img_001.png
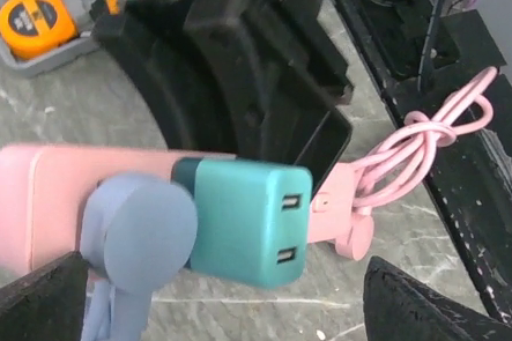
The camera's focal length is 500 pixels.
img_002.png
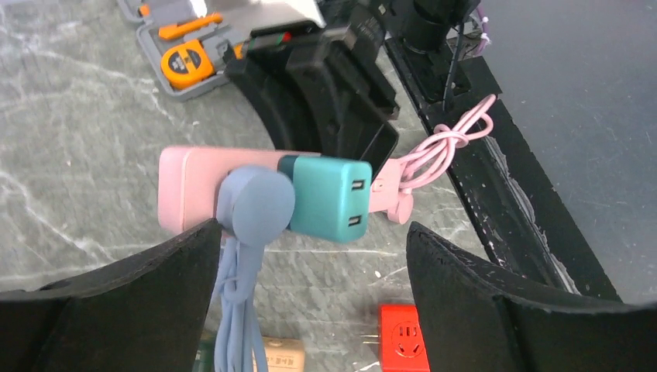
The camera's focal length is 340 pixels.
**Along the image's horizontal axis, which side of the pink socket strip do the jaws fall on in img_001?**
right

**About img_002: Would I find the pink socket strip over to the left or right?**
left

